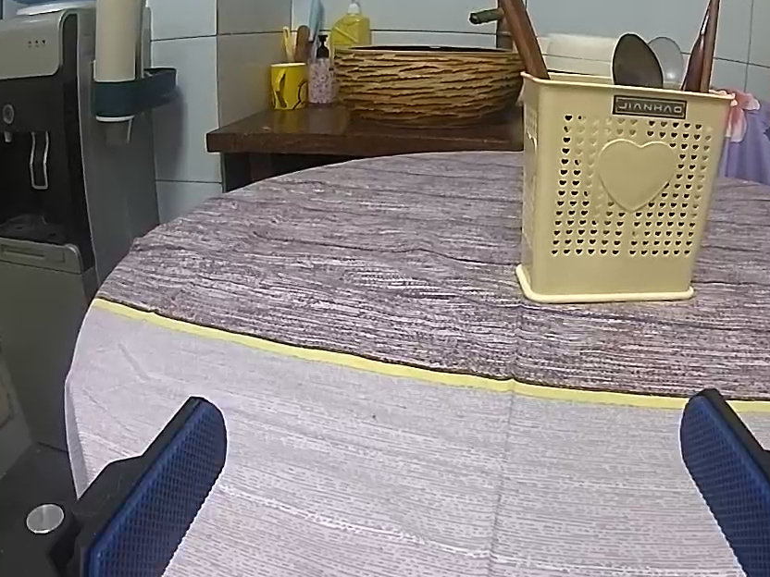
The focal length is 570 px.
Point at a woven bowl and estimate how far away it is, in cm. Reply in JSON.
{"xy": [403, 84], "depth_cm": 96.2}
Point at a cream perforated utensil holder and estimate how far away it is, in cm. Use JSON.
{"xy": [618, 164], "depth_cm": 35.9}
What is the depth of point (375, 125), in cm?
102.3
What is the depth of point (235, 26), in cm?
104.8
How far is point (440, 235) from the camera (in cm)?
51.0
